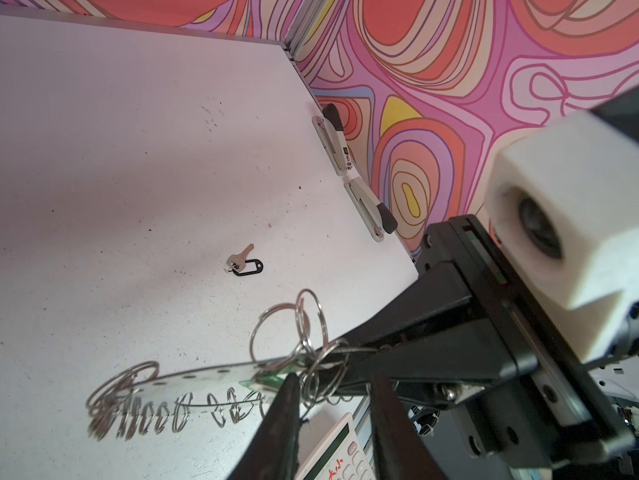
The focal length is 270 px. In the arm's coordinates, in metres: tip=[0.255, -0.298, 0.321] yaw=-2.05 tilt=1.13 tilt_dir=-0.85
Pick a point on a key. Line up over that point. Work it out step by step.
Key: at (236, 262)
Where the gripper would land: (168, 403)
Gap right in the image ≈ 0.042 m
Gap up in the image ≈ 0.174 m
Image right, in the arm's axes = (cos(yaw), sin(yaw)) = (cos(-2.05), sin(-2.05)) = (-0.461, -0.887)
Image up, in the arm's axes = (-sin(yaw), cos(yaw)) = (0.887, -0.461)
Move = gap right × image right + gap up × image up = 0.042 × (-0.461, -0.887) + 0.174 × (0.887, -0.461) = (0.135, -0.117) m
Target = tip + move = (0.255, -0.298) + (0.135, -0.117) = (0.390, -0.415) m
Distance to move = √(0.135² + (-0.117)²) = 0.179 m
Lined up already (within 0.02 m)? 0.179 ≥ 0.02, so no
